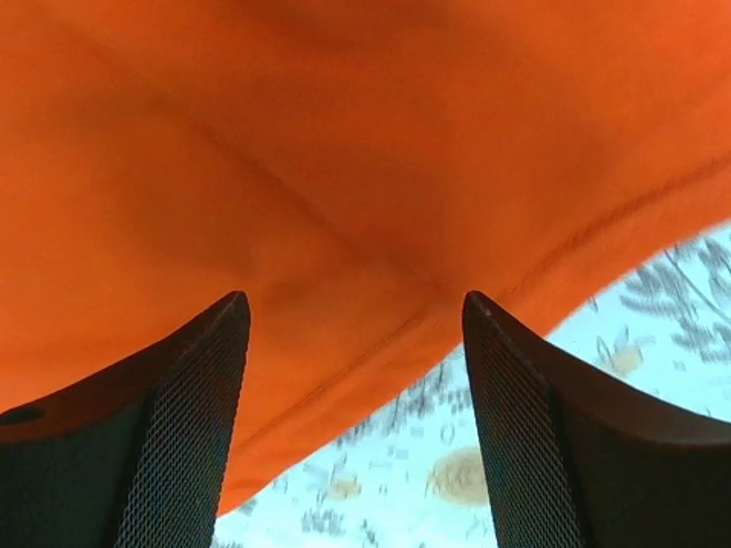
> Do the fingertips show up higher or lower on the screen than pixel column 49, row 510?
Higher.
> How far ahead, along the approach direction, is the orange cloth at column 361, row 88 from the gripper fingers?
Approximately 1.2 in.
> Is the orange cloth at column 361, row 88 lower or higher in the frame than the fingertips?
Higher.
